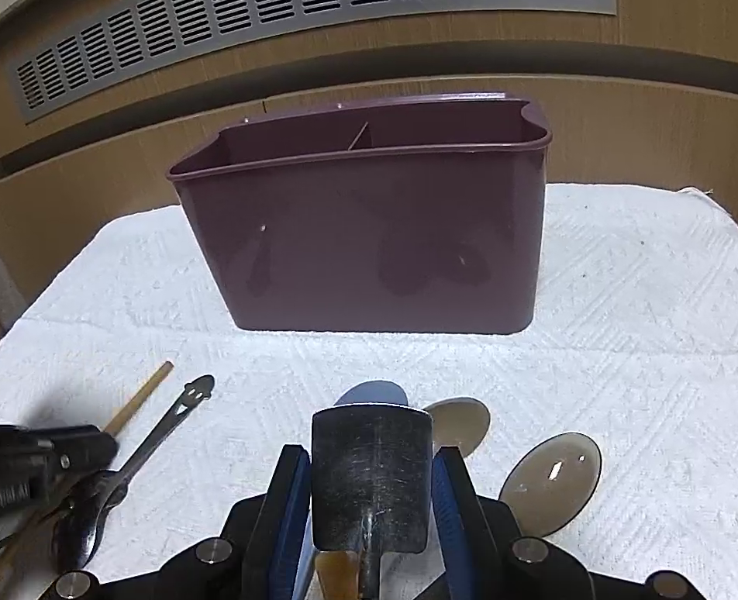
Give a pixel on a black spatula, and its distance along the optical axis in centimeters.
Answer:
(370, 479), 11.5 centimeters

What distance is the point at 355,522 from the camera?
111 millimetres

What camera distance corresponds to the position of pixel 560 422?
19.5 centimetres

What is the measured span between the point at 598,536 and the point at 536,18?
0.333 m

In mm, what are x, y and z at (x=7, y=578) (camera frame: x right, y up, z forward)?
(-186, -137, 158)

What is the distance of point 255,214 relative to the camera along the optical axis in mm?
228

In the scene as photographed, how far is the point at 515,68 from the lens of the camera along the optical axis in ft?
1.093

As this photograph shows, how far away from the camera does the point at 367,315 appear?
25.6cm

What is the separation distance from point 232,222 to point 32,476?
0.503 ft

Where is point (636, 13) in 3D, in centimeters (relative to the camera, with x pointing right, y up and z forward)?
(19.7, 21.9, 26.8)

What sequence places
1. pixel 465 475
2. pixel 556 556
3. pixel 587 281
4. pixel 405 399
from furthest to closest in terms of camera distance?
pixel 587 281
pixel 405 399
pixel 465 475
pixel 556 556

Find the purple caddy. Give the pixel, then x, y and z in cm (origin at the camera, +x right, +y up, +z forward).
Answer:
[373, 239], at (0.2, 2.9, 22.4)

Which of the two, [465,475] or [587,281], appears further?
[587,281]

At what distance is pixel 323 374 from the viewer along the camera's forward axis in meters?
0.243

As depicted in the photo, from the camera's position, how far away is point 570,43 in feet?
0.992

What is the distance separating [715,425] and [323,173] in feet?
0.704

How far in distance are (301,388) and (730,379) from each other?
22.4 cm

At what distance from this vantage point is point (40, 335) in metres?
0.324

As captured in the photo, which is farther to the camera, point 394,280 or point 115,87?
point 115,87
